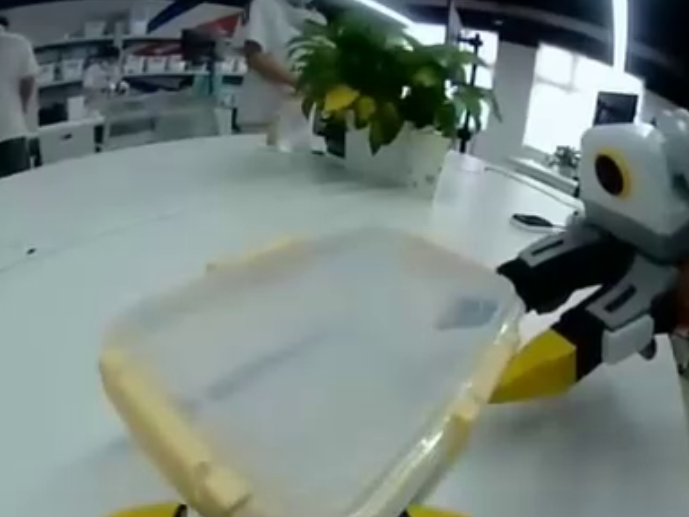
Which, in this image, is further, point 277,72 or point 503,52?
point 503,52

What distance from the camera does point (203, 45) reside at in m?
3.64

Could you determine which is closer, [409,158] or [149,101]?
[409,158]

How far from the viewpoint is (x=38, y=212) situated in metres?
0.40

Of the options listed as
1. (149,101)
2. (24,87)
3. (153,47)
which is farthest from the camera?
(153,47)

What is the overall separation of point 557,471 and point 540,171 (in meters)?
3.63

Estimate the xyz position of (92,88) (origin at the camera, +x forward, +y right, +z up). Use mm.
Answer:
(4063, -3314, 2579)

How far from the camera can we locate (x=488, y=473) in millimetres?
161

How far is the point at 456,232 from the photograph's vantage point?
51.1 cm

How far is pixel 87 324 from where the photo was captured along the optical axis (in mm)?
212

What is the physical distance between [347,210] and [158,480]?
41.6 cm

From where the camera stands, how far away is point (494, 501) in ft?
0.48

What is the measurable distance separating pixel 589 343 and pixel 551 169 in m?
4.22

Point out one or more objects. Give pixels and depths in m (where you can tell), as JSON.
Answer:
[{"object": "clear container", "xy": [311, 381]}, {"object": "yellow latch", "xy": [167, 417], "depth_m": 0.091}]

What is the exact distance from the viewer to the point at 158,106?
2614 millimetres

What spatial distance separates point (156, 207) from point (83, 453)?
1.193 feet

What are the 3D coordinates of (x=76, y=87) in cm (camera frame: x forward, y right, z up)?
(400.5, -359.0, 267.9)

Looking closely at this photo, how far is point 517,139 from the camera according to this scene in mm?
5070
